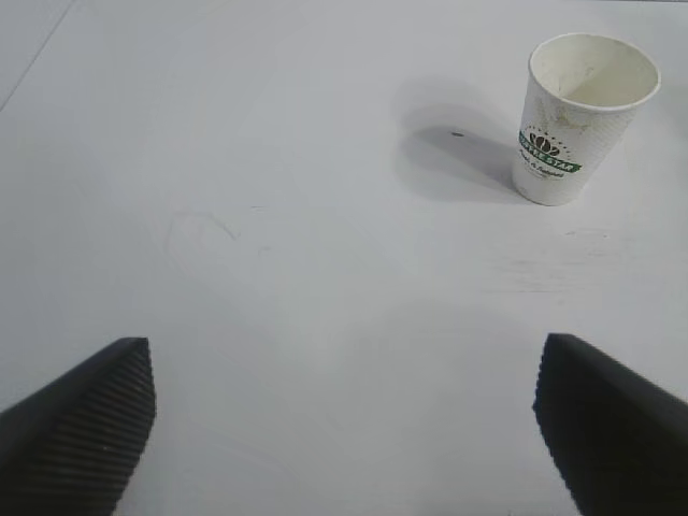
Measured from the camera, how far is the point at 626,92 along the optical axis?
0.40 meters

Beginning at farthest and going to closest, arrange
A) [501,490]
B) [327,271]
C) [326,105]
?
[326,105] > [327,271] > [501,490]

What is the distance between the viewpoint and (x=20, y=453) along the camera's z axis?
0.08 meters

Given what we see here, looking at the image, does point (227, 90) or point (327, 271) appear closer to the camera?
point (327, 271)

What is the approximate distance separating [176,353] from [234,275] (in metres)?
0.07

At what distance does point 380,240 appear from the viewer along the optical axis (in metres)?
0.45

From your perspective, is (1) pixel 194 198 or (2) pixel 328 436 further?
(1) pixel 194 198

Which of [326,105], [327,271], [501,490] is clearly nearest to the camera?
[501,490]

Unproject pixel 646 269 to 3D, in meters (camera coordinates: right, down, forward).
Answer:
(0.227, 0.020, 0.430)

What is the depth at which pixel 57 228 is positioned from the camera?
457 mm

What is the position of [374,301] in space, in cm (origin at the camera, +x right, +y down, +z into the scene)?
(1.8, 4.4, 41.5)

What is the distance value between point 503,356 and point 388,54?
34.5 cm

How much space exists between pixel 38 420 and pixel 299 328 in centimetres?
32.1

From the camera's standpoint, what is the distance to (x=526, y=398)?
0.37 m

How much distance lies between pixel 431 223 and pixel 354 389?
0.15 metres

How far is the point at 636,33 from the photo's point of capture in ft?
1.96

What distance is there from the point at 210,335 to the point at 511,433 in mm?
216

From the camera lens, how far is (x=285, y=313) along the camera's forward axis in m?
0.41

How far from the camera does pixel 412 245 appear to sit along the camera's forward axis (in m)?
0.44

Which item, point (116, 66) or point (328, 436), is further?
point (116, 66)

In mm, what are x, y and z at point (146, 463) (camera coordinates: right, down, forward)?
(-129, 139, 352)

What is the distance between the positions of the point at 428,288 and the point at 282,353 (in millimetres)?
119

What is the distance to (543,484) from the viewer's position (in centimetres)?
34.2
